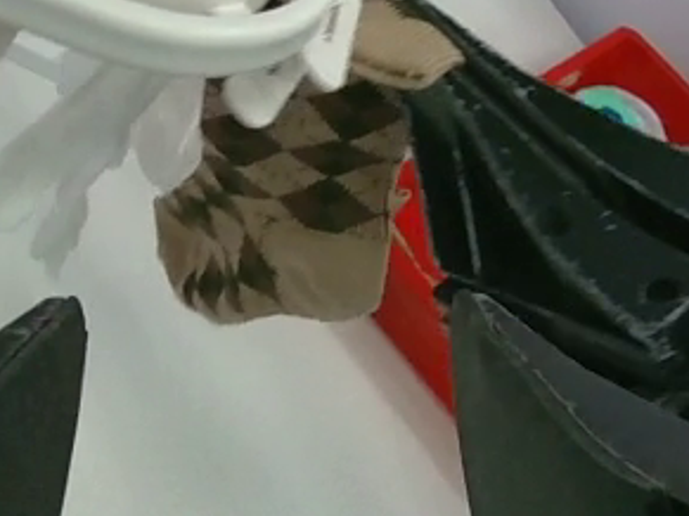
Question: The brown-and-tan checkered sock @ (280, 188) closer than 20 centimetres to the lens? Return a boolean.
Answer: False

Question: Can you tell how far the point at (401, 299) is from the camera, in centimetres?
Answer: About 65.3 centimetres

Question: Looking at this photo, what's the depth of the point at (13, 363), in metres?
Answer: About 0.109 metres

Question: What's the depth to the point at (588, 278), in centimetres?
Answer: About 22.0 centimetres

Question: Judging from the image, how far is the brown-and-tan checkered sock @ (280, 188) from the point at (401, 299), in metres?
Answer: About 0.366 metres

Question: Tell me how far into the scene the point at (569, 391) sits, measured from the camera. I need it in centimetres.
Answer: About 10.4 centimetres

